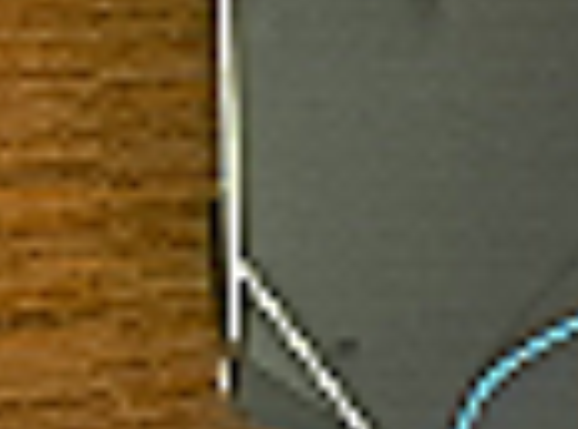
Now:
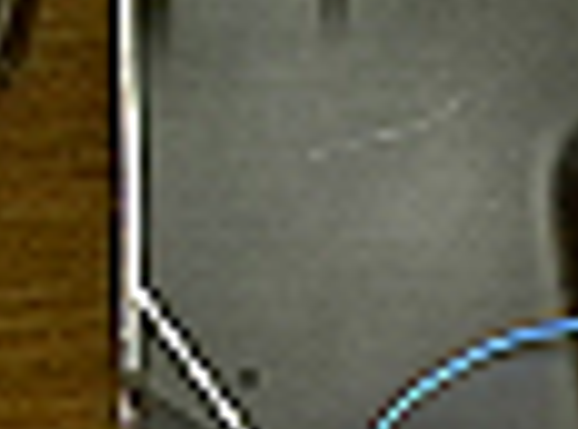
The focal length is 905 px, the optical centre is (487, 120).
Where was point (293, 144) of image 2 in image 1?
[388, 122]
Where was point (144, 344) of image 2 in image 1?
[244, 314]
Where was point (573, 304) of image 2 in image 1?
out of view
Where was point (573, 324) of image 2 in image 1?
out of view
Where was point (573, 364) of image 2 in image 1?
out of view
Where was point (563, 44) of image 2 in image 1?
out of view
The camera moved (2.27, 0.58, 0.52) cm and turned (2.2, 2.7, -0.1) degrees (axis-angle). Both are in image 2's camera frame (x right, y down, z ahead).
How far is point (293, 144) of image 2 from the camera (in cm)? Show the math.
Match in image 1: (388, 122)
Lens distortion: small
Corrected for the turn = (388, 122) rotated by (-2.2, -2.7, 0.1) degrees = (344, 157)
Parallax in x = 344 - 293 = 51 px
Pixels from centre = 344 - 487 = -143 px
Depth = (focal length × move right - pixels from centre × move ahead) / parallax = (905 × 2.27 - (-143) × 0.52) / 51 = (2054.35 - (-74.36)) / 51 = 2128.71 / 51 = 41.7 cm
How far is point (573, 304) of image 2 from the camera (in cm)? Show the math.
Match in image 1: out of view, so can't triangulate
Depth by eye ≈ 42.6 cm
